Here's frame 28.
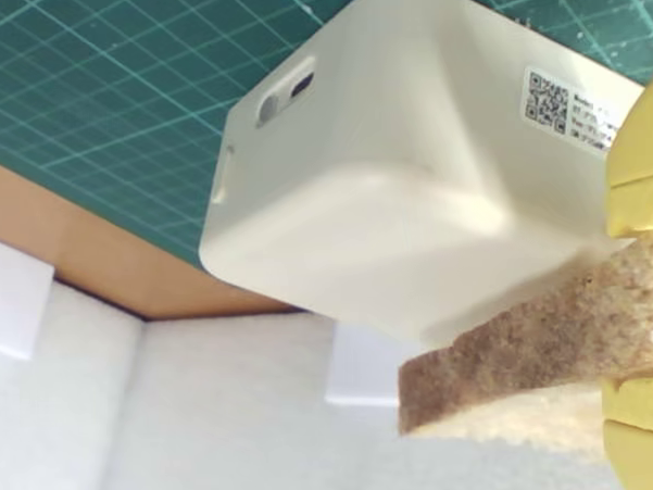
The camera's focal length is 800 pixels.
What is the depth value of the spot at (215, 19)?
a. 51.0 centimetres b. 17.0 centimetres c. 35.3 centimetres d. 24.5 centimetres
d

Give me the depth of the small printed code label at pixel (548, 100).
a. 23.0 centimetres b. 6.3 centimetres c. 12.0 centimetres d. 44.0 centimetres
a

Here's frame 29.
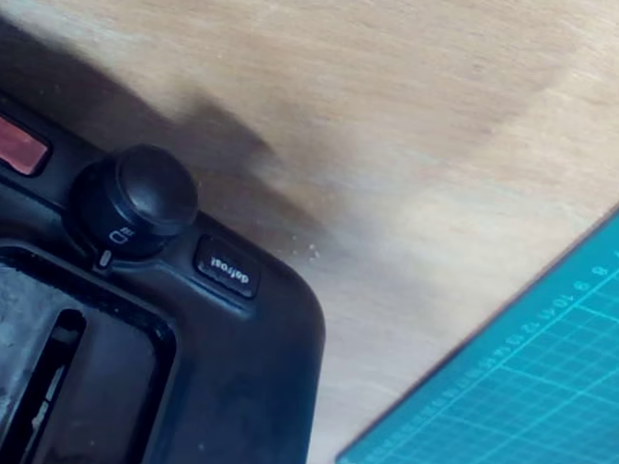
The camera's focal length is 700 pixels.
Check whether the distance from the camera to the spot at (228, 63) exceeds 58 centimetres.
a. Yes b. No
b

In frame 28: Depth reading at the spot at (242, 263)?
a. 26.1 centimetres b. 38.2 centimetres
a

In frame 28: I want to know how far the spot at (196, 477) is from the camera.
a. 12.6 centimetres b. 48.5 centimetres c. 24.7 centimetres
b

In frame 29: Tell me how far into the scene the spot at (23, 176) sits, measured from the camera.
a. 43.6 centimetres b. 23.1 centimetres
b

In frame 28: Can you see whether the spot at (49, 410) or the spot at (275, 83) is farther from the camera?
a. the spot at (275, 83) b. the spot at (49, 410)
b

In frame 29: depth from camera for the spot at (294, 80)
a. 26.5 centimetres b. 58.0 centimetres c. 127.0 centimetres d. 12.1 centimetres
a

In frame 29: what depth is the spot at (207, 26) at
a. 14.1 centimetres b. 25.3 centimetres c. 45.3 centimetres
b

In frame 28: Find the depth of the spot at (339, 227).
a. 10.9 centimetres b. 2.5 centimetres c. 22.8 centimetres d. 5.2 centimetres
c

